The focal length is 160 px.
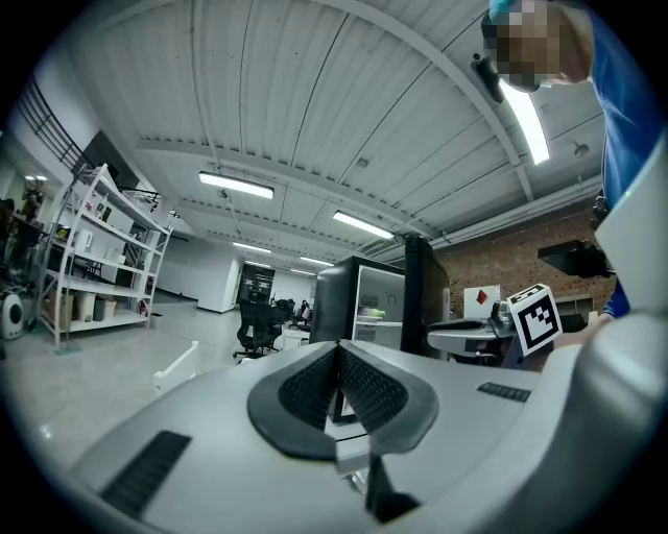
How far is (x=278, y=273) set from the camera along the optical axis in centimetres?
443.1

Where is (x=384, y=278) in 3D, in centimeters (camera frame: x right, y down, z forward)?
(16.5, 4.9, 51.4)

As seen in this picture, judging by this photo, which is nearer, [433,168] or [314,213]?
[433,168]

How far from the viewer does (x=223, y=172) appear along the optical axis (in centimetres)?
200.1

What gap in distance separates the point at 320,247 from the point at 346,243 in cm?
75.4

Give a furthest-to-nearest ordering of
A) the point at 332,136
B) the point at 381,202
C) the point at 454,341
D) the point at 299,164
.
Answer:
the point at 381,202 → the point at 299,164 → the point at 332,136 → the point at 454,341

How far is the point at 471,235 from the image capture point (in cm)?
220.2

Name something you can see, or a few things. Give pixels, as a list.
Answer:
- brick wall [510,261]

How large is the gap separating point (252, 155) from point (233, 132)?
401 mm

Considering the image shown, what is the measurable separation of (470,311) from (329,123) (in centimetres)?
284.2

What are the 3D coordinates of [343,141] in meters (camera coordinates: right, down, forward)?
(0.098, -1.409, 1.528)

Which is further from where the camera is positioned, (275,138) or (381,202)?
(381,202)

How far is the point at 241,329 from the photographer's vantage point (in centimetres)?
201.3

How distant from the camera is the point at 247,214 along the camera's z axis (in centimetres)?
332.0

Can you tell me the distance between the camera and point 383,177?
6.493 ft

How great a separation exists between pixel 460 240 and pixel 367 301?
2837 mm

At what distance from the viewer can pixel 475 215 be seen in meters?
2.23

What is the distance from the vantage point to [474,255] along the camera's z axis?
2.28m
